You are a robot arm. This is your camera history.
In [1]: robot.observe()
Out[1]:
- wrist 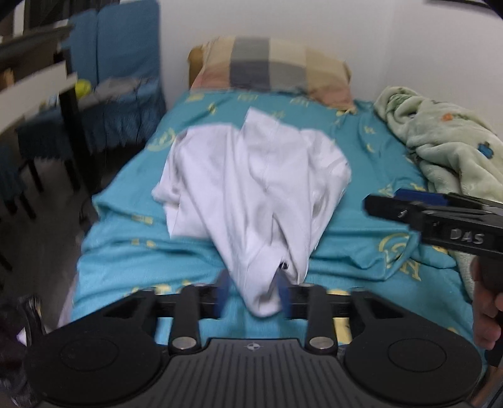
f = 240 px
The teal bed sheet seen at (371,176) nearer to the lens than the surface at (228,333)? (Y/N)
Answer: N.
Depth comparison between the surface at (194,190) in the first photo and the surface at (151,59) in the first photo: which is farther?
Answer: Comparing the surface at (194,190) in the first photo with the surface at (151,59) in the first photo, the object at greater depth is the surface at (151,59) in the first photo.
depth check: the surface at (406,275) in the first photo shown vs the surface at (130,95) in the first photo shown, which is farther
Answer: Depth comparison of the surface at (406,275) in the first photo shown and the surface at (130,95) in the first photo shown: the farther is the surface at (130,95) in the first photo shown.
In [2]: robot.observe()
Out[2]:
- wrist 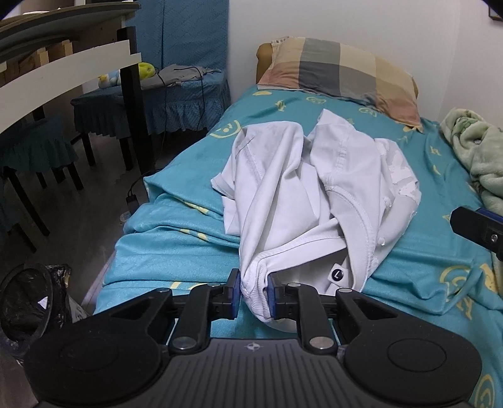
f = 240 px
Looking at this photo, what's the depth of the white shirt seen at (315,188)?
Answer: From the viewpoint of this photo, the white shirt seen at (315,188) is 228 millimetres away.
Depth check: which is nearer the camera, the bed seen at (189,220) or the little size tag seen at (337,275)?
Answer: Of the little size tag seen at (337,275) and the bed seen at (189,220), the one nearer the lens is the little size tag.
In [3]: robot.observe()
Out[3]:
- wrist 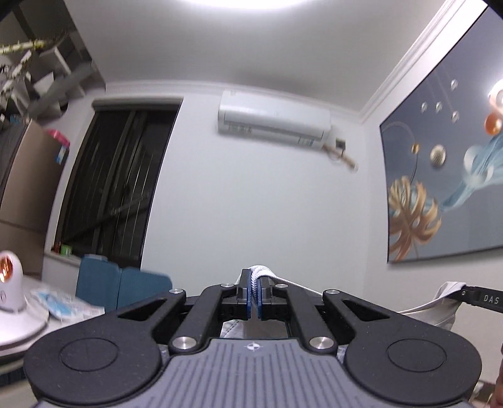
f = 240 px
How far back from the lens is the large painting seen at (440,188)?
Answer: The estimated depth of the large painting seen at (440,188) from the camera is 892 millimetres.
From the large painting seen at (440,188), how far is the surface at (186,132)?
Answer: The 3D distance between the large painting seen at (440,188) and the surface at (186,132) comes to 1738 millimetres.
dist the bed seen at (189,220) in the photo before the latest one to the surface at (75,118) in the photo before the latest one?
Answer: The bed seen at (189,220) in the photo before the latest one and the surface at (75,118) in the photo before the latest one are 1190 millimetres apart.
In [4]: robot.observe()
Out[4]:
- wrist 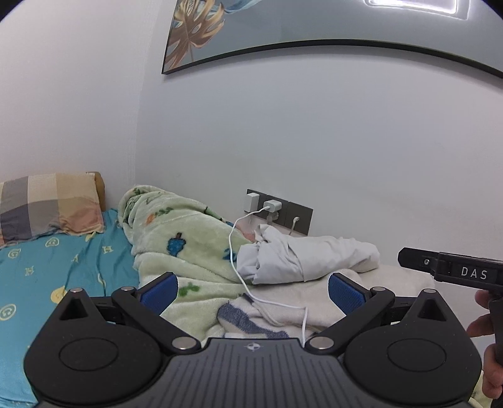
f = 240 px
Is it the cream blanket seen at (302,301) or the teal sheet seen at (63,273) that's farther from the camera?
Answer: Measured from the camera, the farther of the cream blanket seen at (302,301) and the teal sheet seen at (63,273) is the teal sheet.
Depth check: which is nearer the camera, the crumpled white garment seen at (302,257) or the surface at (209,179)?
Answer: In the depth comparison of the crumpled white garment seen at (302,257) and the surface at (209,179), the closer one is the crumpled white garment seen at (302,257).
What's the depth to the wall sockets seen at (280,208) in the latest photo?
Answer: Seen from the camera, the wall sockets seen at (280,208) in the latest photo lies at a depth of 728 millimetres.
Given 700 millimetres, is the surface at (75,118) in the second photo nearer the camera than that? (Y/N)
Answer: N.
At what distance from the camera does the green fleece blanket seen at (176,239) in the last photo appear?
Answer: The camera is separated from the green fleece blanket seen at (176,239) in the last photo by 552 millimetres.
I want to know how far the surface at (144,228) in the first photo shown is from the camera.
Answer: By my estimate, the surface at (144,228) in the first photo shown is 300 millimetres from the camera.
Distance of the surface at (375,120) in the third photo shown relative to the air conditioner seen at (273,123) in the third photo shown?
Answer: The distance separating the air conditioner seen at (273,123) in the third photo shown and the surface at (375,120) in the third photo shown is roughly 870 millimetres.
